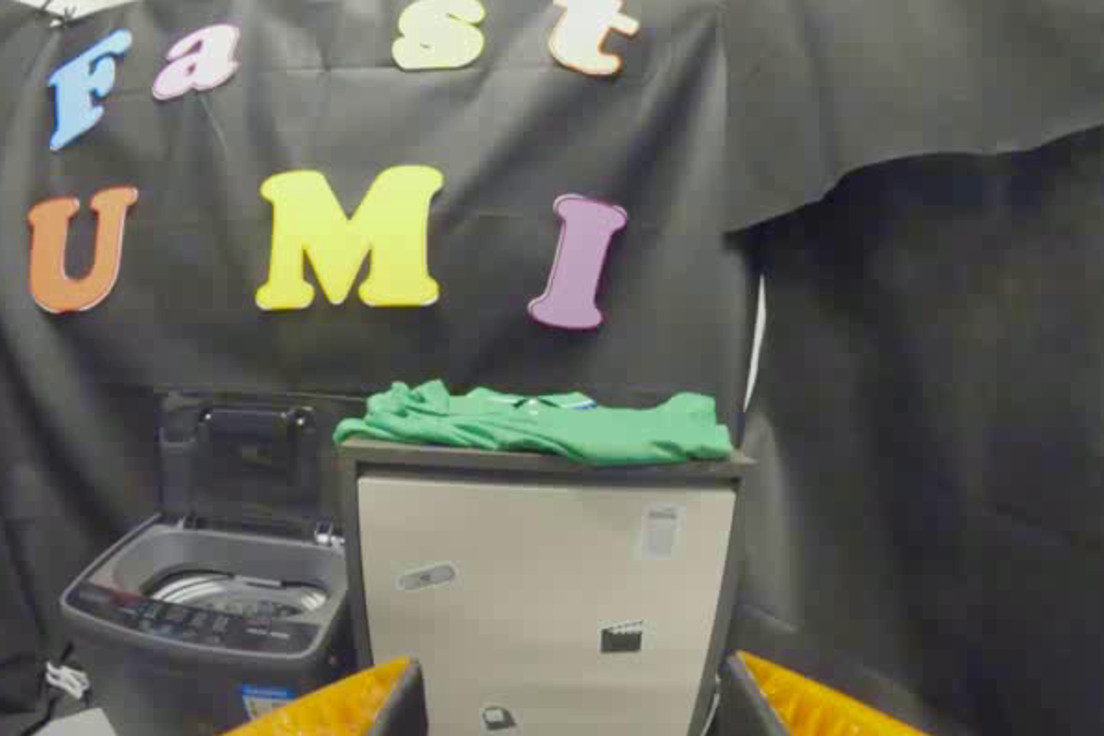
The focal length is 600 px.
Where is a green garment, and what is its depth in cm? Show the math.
Position in the image: (481, 420)
Edges: (365, 416), (727, 432)
Size in pixels = √((727 − 365)² + (432 − 416)²) = 362 px
Real size ≈ 35.1 cm
Depth = focal length × real size / size in pixels = 600 × 35.1 / 362 = 58.2 cm
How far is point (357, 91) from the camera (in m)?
0.962
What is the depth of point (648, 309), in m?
1.147
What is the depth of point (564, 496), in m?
0.538
